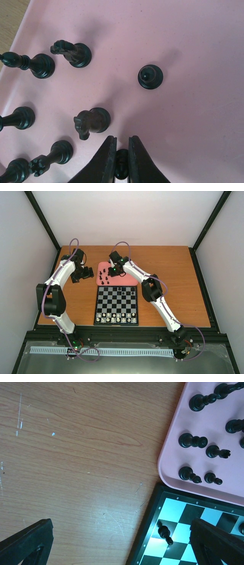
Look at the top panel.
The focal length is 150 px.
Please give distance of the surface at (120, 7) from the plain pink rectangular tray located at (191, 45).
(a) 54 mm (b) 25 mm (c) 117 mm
(a) 54 mm

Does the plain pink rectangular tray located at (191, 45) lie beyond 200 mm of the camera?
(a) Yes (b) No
(b) No

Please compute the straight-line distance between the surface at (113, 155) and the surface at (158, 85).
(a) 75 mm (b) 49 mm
(b) 49 mm

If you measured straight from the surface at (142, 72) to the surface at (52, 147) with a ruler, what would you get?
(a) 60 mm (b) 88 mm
(b) 88 mm

